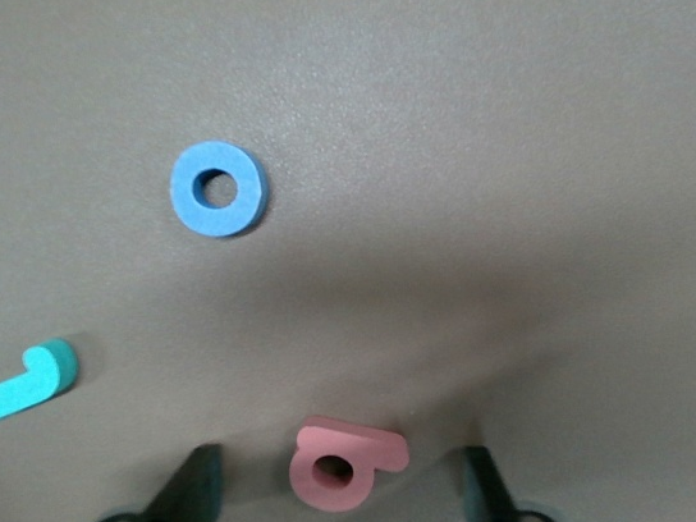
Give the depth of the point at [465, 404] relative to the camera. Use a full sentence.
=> From where the picture was taken, the point at [465, 404] is about 14.2 cm away.
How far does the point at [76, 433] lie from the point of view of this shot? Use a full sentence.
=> The z-distance from the camera to the point at [76, 433] is 14.9 cm.
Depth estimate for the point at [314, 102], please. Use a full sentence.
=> In camera coordinates, the point at [314, 102] has a depth of 13.7 cm.
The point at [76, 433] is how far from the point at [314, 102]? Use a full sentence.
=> The Euclidean distance from the point at [314, 102] to the point at [76, 433] measures 11.9 cm.
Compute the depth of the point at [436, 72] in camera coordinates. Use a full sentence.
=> The point at [436, 72] appears at a camera distance of 13.4 cm.
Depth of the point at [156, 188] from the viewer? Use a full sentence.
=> The range from the camera to the point at [156, 188] is 14.1 cm.
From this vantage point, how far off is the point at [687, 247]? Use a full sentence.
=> Seen from the camera, the point at [687, 247] lies at a depth of 13.5 cm.
